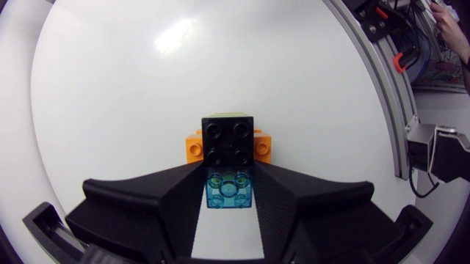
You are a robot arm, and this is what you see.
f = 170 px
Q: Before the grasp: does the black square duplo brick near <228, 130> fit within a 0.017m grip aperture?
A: No
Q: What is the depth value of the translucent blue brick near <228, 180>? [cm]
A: About 10cm
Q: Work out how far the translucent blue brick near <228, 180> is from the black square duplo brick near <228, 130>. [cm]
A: About 3cm
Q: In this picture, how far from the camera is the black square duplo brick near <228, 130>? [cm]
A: About 10cm
